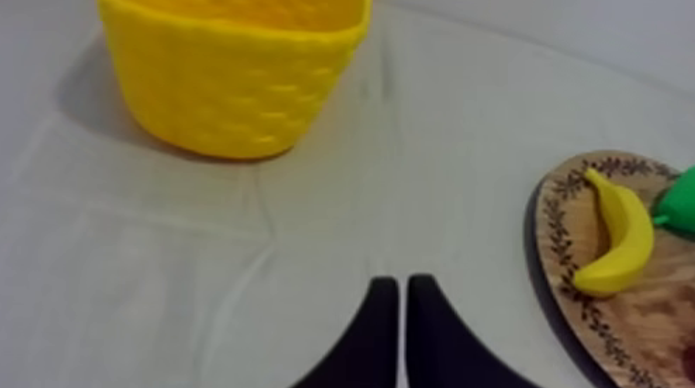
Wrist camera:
Prompt: In the actual world, the spot at pixel (418, 214) is how far from the spot at pixel (182, 312) (centimetres)? A rough figure will do. Format: JSON
Response: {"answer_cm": 19}

Prompt: Please tell me the depth of the spot at pixel (234, 6) as seen from the camera. (in centimetres) A rough figure will do. Format: JSON
Response: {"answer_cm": 51}

Prompt: How far are the spot at pixel (687, 33) and the basket at (239, 42) from each other (centimetres)? A rough figure will do. Format: JSON
Response: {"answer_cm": 68}

Prompt: What is the depth value of the basket at (239, 42) (centimetres)? A rough figure will do. Format: JSON
Response: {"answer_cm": 33}

Prompt: camera to the spot at pixel (418, 214) distance pls
(in centimetres) A rough figure will do. Format: JSON
Response: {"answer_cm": 42}

Prompt: Tell me the distance from the viewpoint to the spot at pixel (436, 274). (in centimetres) A rough figure will do. Format: JSON
Response: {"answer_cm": 37}

Prompt: I'm wondering how far the spot at pixel (87, 366) is from the spot at pixel (436, 274). (in centimetres) A rough figure will do. Format: JSON
Response: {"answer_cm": 24}

Prompt: What depth does the camera see the spot at pixel (687, 33) at (centimetres)? A rough figure will do. Format: JSON
Response: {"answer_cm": 67}

